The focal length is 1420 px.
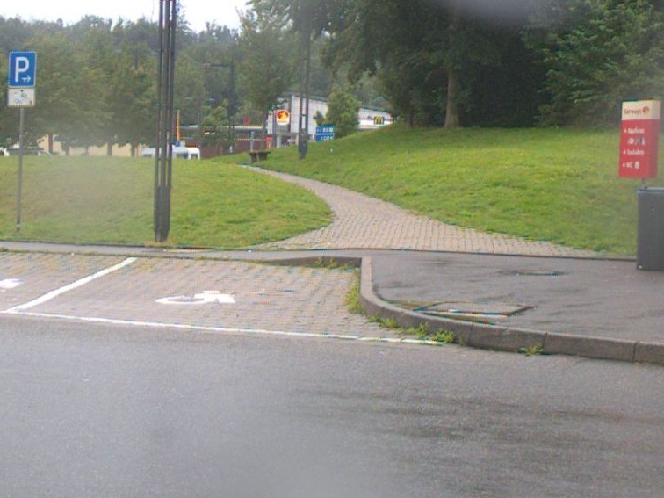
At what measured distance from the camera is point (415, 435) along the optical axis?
789 cm

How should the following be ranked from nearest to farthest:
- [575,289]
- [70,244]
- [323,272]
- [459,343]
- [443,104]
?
1. [459,343]
2. [575,289]
3. [323,272]
4. [70,244]
5. [443,104]

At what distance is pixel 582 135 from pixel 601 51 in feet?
11.0

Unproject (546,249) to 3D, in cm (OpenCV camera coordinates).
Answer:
(303, -1, 2016)

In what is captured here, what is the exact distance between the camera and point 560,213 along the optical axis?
2702 cm

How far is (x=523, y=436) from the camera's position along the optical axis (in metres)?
8.02

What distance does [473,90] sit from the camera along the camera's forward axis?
50165 mm

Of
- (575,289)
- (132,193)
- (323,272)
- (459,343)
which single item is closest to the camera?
(459,343)

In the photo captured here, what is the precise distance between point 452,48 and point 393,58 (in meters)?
8.29

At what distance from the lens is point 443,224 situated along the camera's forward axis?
24369 millimetres

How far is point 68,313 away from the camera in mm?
14418

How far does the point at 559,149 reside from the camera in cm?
3531

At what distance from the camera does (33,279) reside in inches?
710

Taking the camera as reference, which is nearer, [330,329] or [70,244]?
[330,329]

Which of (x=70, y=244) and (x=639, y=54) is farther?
(x=639, y=54)

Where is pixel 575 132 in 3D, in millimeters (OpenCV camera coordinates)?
(6953, -3195, 40634)

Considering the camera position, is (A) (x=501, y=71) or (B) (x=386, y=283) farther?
(A) (x=501, y=71)

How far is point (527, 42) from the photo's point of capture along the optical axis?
42750 mm

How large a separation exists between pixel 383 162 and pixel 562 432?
30.5 metres

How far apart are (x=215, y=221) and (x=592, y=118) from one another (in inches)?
756

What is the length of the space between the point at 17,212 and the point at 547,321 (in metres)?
17.6

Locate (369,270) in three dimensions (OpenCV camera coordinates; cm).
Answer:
(45, 23, 1716)

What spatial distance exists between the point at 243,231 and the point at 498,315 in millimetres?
11625
